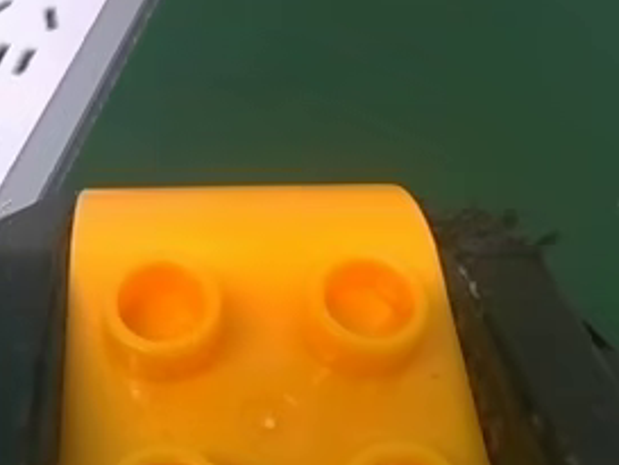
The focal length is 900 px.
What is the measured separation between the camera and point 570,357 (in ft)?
0.250

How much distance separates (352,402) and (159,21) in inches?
3.45

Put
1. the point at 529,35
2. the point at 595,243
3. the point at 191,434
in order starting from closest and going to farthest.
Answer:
the point at 191,434 < the point at 595,243 < the point at 529,35

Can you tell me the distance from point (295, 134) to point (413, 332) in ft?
0.191

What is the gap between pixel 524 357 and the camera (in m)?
0.075

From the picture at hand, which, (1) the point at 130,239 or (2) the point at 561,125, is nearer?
(1) the point at 130,239

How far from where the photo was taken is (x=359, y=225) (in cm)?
8.7

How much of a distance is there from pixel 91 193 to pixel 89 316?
0.016 m

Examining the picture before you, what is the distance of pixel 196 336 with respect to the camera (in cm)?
7.2

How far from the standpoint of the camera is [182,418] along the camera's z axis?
7.1cm

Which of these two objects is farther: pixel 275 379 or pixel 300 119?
pixel 300 119

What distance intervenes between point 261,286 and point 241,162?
0.160 feet

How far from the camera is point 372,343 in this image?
0.247 feet

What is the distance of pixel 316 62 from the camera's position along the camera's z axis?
0.454ft

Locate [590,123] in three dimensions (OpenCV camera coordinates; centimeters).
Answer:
(3.9, -1.6, 13.4)

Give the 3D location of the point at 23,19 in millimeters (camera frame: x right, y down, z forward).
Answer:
(-70, -53, 211)

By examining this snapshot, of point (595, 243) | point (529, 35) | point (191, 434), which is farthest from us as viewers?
point (529, 35)

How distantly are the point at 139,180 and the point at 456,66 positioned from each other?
5.2 cm

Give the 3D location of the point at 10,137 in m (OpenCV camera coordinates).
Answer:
(-0.066, -0.021, 0.190)

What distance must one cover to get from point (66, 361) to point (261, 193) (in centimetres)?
2.7

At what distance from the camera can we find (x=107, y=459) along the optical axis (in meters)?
0.068

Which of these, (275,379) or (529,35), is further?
(529,35)

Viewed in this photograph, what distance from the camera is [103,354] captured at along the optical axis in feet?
0.241
